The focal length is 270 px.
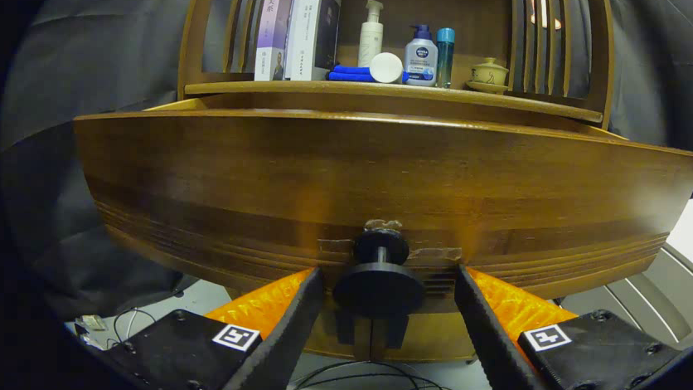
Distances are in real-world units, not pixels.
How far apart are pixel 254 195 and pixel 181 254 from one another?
10.0 centimetres

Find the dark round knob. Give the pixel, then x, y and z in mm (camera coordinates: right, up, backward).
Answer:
(379,277), at (13, -40, -110)

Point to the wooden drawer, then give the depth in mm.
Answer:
(389, 179), 119 mm

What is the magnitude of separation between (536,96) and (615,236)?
36.3cm

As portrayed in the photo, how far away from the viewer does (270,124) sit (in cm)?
11.5

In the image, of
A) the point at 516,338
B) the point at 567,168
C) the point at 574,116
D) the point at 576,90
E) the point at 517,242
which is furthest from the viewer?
the point at 576,90

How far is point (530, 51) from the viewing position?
354mm

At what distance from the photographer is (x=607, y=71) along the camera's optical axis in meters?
0.17

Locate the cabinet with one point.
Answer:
[396,4]

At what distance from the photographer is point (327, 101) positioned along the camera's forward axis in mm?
270

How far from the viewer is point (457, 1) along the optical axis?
0.43 metres

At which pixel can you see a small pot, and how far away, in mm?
(488,75), 409 mm

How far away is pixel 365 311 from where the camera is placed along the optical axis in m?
0.12

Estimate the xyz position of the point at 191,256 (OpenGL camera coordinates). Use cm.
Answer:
(-11.5, -5.4, -17.0)

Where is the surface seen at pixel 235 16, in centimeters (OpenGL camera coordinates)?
(-19.9, 31.4, -32.0)

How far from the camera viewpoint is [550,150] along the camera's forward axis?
99mm

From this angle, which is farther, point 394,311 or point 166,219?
point 166,219

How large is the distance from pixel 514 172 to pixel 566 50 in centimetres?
35.3

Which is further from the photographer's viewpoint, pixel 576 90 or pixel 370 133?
pixel 576 90

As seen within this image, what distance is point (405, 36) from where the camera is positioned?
1.630ft

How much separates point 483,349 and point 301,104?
0.947ft
